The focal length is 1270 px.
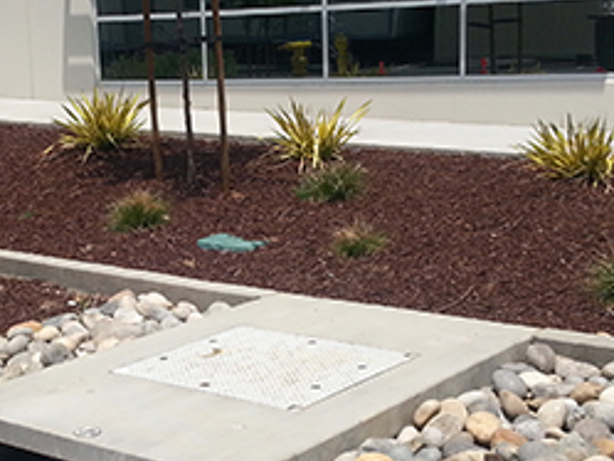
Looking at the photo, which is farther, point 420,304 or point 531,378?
point 420,304

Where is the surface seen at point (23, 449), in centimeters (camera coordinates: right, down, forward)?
(-138, 107, 603)

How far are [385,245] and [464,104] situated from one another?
5153mm

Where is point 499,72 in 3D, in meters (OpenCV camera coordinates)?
(2.04, -1.68, 13.94)

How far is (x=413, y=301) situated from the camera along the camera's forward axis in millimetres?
8230

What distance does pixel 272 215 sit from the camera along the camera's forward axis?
10.3 meters

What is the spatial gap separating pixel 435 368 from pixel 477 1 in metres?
7.91

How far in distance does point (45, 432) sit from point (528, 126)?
8.71m

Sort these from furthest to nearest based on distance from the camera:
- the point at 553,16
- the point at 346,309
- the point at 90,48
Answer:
1. the point at 90,48
2. the point at 553,16
3. the point at 346,309

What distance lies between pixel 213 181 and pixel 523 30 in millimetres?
4217

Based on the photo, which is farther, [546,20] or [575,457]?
[546,20]

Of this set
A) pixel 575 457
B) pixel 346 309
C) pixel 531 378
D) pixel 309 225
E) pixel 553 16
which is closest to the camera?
pixel 575 457

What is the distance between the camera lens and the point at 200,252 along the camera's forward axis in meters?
9.54

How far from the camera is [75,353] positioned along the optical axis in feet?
24.9

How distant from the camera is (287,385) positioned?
254 inches

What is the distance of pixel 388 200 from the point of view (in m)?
10.3

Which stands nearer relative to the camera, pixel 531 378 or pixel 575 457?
pixel 575 457

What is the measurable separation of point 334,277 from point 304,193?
1.85 m

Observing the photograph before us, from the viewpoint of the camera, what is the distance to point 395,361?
6.88 meters

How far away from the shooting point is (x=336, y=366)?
6803 mm

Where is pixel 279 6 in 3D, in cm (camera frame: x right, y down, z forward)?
(-33, -264, 1511)

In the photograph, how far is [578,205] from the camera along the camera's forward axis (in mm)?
9577

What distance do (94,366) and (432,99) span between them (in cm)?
807
